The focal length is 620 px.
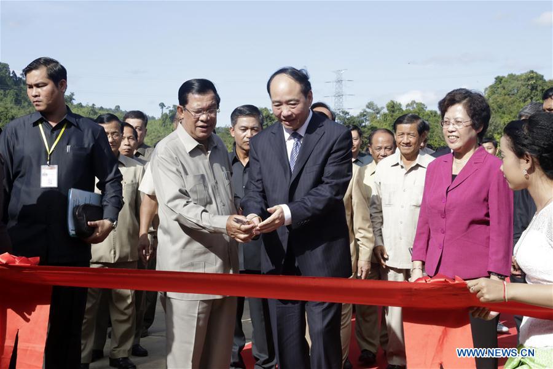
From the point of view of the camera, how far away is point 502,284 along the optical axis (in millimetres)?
2723

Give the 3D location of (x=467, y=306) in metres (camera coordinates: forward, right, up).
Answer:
(2.94, 0.90, -0.57)

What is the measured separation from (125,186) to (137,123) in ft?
5.95

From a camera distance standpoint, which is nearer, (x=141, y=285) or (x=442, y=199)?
(x=141, y=285)

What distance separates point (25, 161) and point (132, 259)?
2120 mm

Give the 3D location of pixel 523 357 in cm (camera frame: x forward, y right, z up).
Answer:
(274, 108, -76)

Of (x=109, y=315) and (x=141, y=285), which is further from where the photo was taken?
(x=109, y=315)

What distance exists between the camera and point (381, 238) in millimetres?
5754

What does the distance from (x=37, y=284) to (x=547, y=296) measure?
2605mm

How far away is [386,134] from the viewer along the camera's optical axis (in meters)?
7.39

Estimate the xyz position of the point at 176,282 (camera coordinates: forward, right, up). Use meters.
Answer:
(3.30, -0.53, -0.52)

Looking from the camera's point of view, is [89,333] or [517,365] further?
[89,333]

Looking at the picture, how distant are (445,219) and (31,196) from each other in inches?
106

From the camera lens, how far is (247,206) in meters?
3.96

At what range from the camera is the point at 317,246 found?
3.82 m

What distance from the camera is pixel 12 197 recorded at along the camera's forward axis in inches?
160

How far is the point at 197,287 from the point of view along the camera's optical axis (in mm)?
3303

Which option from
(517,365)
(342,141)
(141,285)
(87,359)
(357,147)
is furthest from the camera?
(357,147)

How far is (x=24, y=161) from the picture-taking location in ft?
13.3

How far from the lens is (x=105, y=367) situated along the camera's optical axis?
18.7 feet

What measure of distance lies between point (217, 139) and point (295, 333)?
1423 mm

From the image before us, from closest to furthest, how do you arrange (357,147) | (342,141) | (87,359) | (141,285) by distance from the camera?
(141,285), (342,141), (87,359), (357,147)

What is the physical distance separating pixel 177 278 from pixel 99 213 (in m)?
1.14
